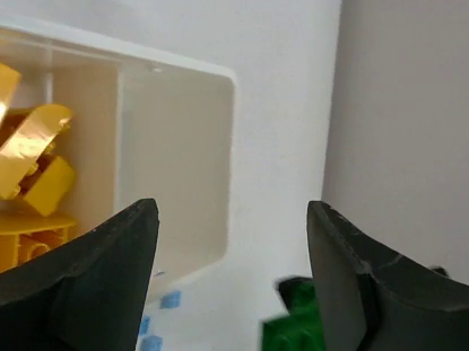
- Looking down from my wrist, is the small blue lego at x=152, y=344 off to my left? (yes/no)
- yes
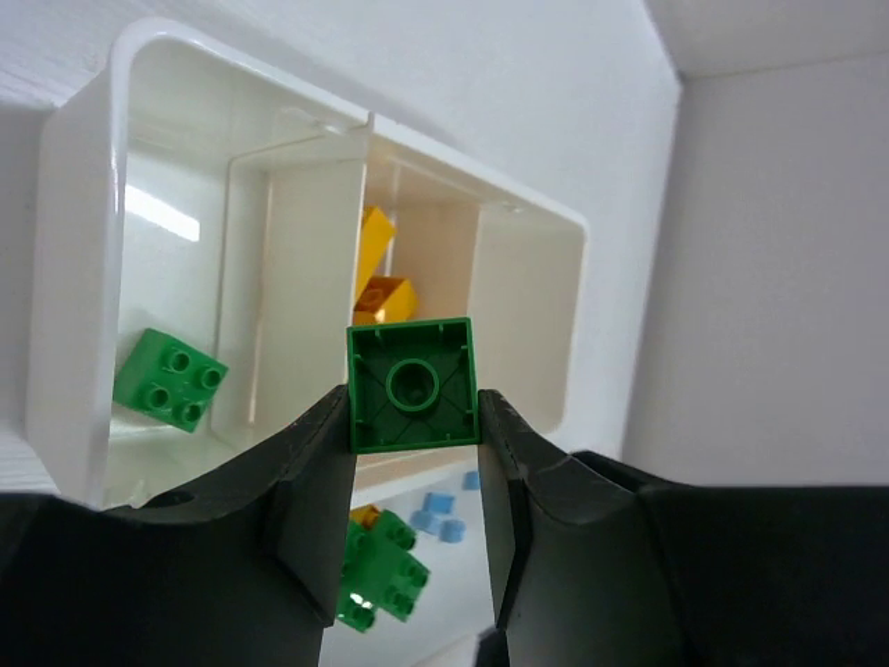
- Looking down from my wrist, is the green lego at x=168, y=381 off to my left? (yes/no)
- yes
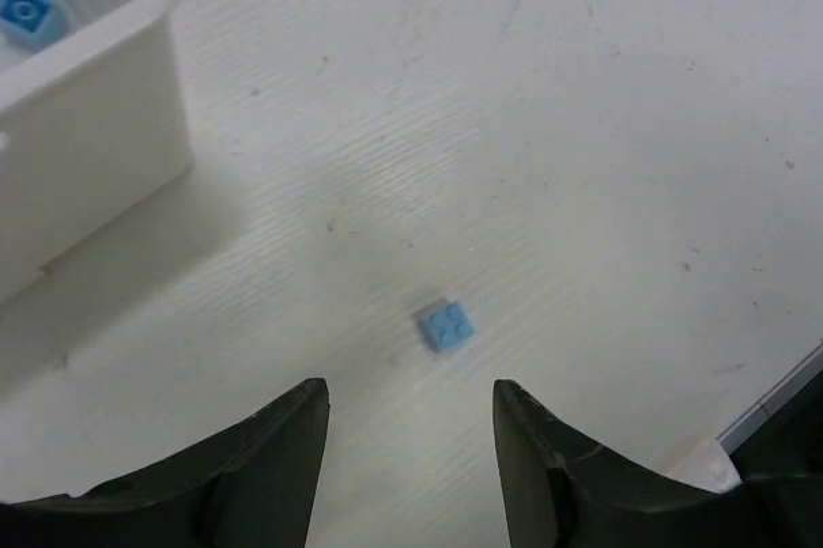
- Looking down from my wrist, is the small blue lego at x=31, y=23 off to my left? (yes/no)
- yes
